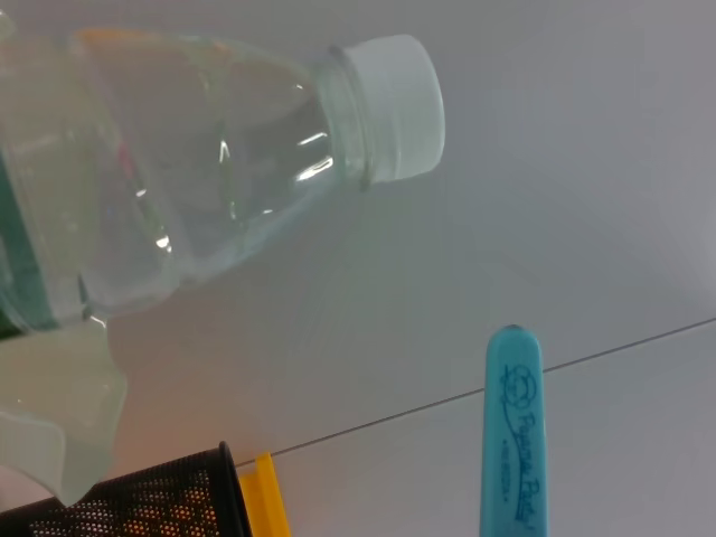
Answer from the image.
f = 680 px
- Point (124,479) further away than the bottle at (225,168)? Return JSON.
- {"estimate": true}
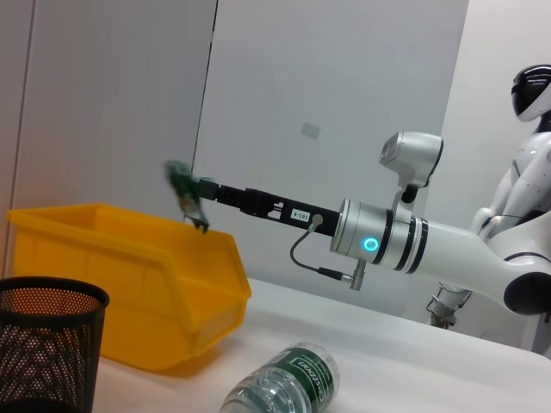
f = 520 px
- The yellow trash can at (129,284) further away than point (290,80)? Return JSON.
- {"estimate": false}
